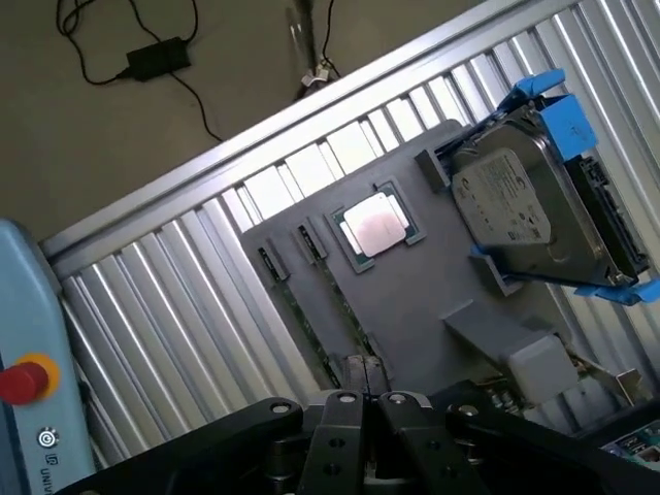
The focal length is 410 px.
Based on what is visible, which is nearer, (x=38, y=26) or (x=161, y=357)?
(x=161, y=357)

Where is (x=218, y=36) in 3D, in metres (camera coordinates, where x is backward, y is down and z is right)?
(-1.190, -0.638, -0.328)

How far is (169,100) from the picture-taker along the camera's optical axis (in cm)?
119.8

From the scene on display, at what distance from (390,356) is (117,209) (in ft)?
0.854

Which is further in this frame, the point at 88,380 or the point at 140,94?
the point at 140,94

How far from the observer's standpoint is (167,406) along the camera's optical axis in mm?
348

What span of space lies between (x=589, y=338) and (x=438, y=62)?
268 millimetres

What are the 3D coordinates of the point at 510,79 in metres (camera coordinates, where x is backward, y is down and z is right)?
(-0.340, -0.146, 0.153)

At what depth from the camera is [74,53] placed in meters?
1.201

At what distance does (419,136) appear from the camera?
1.097ft

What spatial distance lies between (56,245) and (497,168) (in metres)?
0.347

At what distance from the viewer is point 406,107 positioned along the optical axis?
13.47 inches

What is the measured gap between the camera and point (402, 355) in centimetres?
33.9

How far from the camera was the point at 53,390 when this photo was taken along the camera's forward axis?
0.306m

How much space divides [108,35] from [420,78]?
1.234 m

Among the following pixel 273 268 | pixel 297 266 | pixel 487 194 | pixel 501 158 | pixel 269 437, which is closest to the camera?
pixel 269 437

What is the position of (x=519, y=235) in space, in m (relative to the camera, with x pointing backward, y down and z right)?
(-0.256, -0.011, 0.120)

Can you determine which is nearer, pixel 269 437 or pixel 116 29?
pixel 269 437

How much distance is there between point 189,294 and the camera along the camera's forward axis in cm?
34.7

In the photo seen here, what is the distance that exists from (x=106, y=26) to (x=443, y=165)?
1307 millimetres

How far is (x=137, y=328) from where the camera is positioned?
347 mm

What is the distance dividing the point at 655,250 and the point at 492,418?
343 millimetres

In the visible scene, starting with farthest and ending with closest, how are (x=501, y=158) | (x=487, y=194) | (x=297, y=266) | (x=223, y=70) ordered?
1. (x=223, y=70)
2. (x=297, y=266)
3. (x=487, y=194)
4. (x=501, y=158)
